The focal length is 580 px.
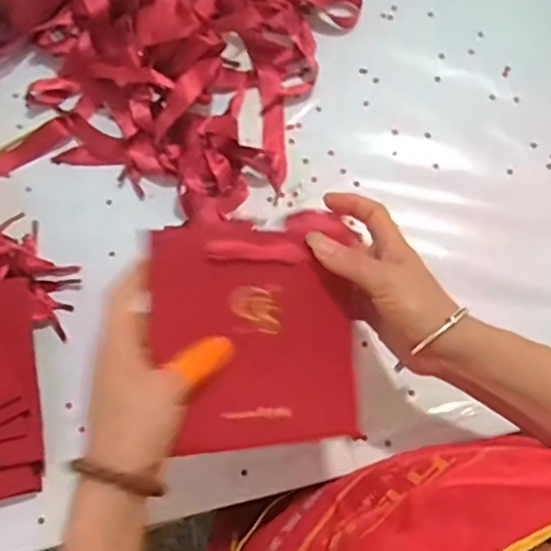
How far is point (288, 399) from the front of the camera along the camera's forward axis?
0.38m

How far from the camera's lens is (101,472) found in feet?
0.96

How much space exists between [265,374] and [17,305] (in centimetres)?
21.8

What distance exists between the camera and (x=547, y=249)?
495 millimetres

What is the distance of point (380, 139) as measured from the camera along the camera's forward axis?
527 mm

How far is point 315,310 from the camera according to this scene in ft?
1.25

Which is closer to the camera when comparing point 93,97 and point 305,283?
point 305,283

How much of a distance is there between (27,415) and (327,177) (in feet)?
1.03

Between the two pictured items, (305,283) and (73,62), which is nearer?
(305,283)

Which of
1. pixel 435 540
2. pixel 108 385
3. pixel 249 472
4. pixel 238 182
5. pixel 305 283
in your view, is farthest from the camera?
pixel 238 182

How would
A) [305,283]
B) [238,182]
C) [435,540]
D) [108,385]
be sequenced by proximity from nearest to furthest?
[435,540] < [108,385] < [305,283] < [238,182]

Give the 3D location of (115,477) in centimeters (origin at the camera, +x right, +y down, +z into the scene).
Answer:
(-8.1, 10.3, 29.5)

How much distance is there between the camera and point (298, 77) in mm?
540

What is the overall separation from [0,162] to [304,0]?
1.048 ft

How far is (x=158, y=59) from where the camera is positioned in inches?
20.33

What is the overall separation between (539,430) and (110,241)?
367 millimetres

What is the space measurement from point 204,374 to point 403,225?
0.25 metres

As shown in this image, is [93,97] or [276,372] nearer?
[276,372]

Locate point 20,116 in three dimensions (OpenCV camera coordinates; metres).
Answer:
(-0.241, -0.150, 0.546)

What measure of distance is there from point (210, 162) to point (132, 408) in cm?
24.8

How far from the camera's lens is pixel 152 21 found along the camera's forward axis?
52.8cm

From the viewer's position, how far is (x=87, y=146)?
1.741 ft

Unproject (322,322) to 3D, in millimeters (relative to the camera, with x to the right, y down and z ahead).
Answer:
(31, 31, 381)
